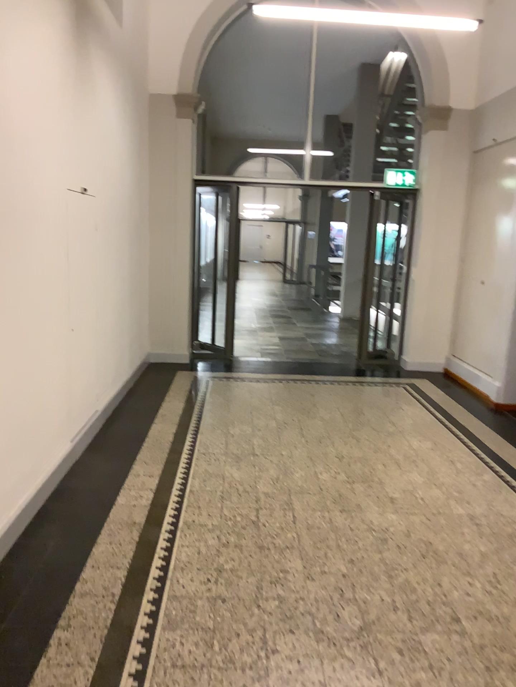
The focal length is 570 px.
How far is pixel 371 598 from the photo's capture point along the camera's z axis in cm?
246

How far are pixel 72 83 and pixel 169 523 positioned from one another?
8.40 ft

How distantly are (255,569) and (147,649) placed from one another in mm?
673

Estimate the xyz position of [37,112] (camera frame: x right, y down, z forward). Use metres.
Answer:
(-1.06, -1.08, 2.77)

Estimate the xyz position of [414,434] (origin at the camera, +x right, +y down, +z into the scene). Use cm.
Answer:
(125, 79, 456)

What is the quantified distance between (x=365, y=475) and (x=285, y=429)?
952mm

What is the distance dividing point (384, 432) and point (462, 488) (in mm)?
1045

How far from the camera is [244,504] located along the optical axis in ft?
10.7

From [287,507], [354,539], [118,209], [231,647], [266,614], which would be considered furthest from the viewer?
[118,209]

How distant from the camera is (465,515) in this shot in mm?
3252

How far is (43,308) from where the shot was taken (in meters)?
3.00

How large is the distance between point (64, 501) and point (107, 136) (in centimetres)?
265

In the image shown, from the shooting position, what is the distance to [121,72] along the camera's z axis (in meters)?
4.75

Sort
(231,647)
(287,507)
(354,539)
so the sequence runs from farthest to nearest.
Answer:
1. (287,507)
2. (354,539)
3. (231,647)

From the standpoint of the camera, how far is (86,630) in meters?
2.17

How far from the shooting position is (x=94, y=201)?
12.9ft

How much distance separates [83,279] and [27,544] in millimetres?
1717

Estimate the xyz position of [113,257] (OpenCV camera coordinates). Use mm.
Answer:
(-1172, -638, 4645)

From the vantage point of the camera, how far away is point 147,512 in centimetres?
311

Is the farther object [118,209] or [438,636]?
[118,209]

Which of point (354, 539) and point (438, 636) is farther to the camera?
point (354, 539)

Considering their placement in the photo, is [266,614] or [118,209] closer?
[266,614]

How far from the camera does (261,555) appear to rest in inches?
108
